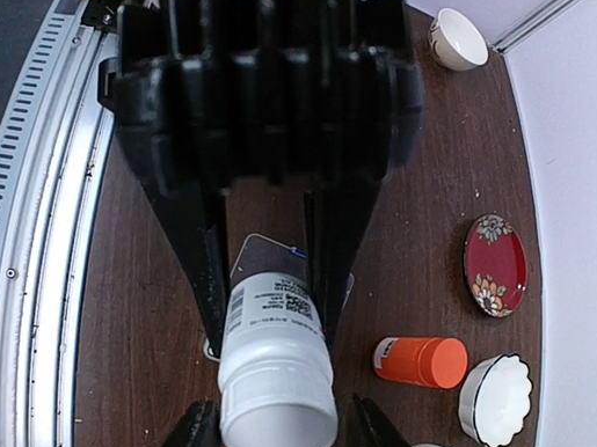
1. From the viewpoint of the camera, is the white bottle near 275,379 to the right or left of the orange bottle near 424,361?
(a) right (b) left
(b) left
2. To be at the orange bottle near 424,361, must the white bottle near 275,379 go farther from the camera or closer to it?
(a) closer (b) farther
(b) farther
